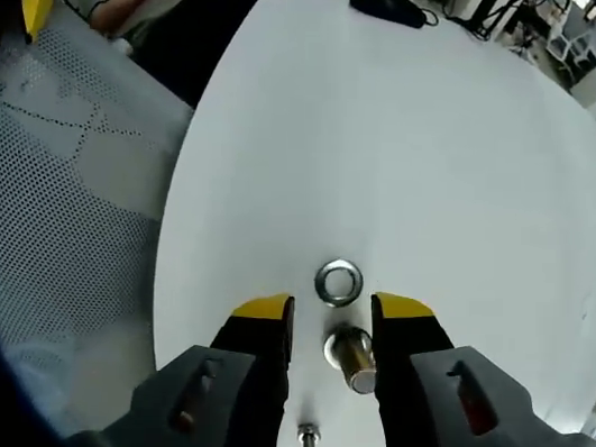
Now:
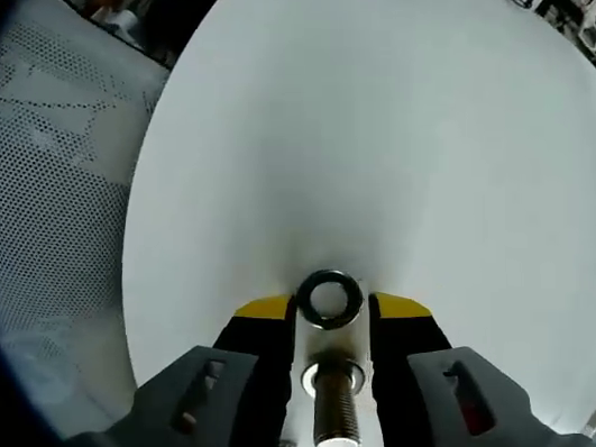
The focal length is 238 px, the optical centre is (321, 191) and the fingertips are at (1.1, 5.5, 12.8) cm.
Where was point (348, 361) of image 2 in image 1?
[358, 329]
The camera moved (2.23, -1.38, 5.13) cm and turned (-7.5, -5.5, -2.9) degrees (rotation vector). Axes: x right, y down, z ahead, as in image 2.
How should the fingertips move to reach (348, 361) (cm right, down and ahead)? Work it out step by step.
In image 1: (358, 329)
Lens distortion: too large to triangulate
Estimated depth ~ 10.7 cm
Right of the camera ~ 1.5 cm
Down from the camera ~ 9.4 cm
Offset = (right, down, depth) - fingertips = (1.5, 9.4, 10.7) - (1.1, 5.5, 12.8) = (0.4, 3.9, -2.1) cm
Between the fingers? no
